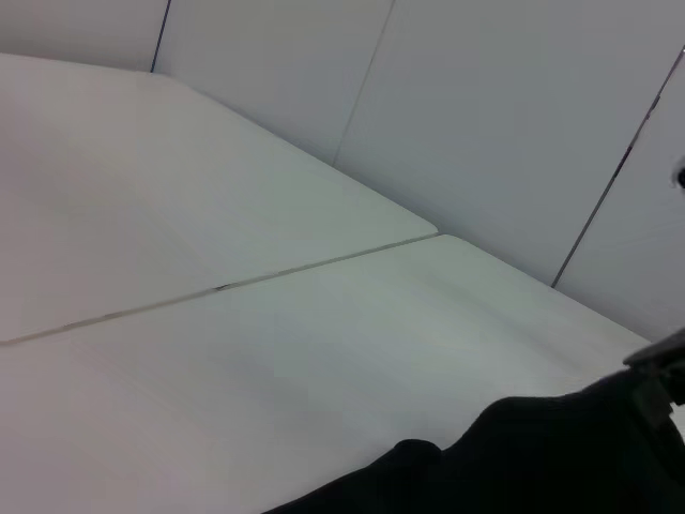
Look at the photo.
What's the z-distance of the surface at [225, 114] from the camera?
104.7 centimeters, roughly.
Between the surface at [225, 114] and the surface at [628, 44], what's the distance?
About 58.8 centimeters, straight-line.
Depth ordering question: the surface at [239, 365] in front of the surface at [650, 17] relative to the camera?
yes
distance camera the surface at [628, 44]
80.0 centimeters, roughly.
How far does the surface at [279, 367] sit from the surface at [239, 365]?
My estimate is 3.1 centimeters.
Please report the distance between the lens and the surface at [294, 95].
That's 103.7 centimeters.
